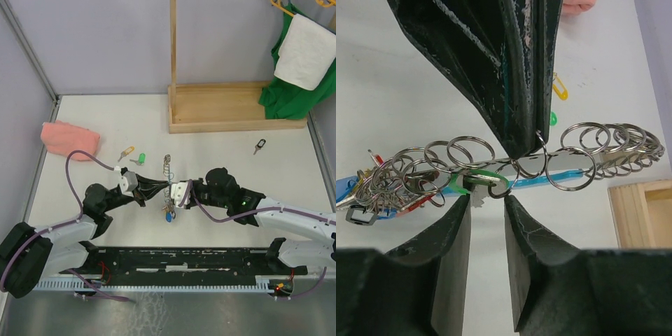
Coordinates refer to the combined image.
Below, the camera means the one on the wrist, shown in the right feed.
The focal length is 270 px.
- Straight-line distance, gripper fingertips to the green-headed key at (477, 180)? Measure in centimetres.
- about 2.0 centimetres
